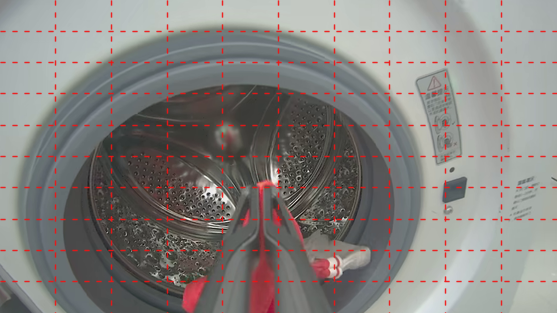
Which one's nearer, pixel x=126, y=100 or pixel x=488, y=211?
pixel x=126, y=100
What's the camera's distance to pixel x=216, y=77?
14.6 cm
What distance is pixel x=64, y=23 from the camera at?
11.8 cm
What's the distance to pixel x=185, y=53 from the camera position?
13.6 cm
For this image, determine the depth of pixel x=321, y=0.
14.2 cm
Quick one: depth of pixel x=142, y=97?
14.2 cm
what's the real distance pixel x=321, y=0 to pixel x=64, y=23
13.6 cm
